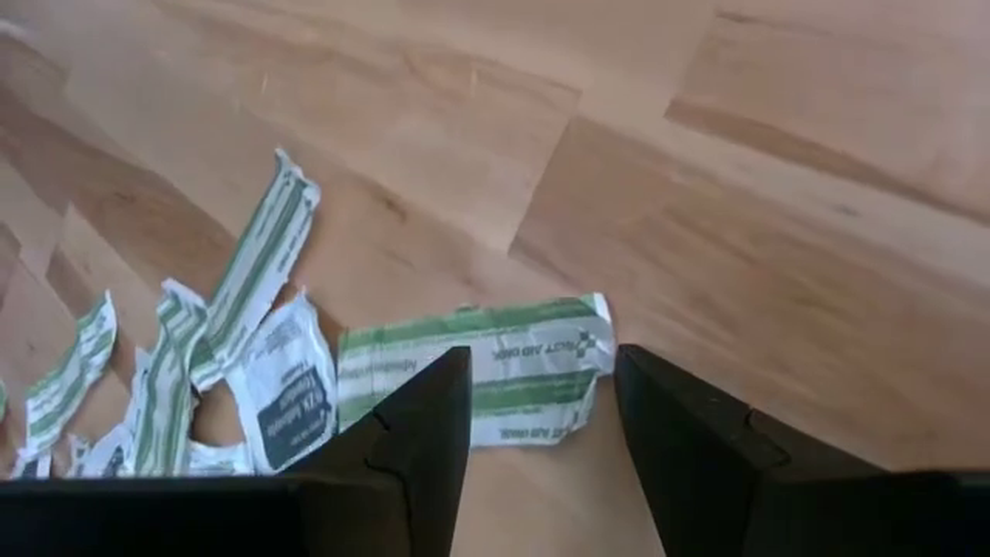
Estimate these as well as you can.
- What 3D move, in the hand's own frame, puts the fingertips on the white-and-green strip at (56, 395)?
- Go 19.0 centimeters left, 5.8 centimeters down and 7.3 centimeters forward.
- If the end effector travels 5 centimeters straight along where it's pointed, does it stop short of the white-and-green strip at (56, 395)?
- yes
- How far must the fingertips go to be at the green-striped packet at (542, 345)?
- About 0.5 centimeters from the green-striped packet at (542, 345).
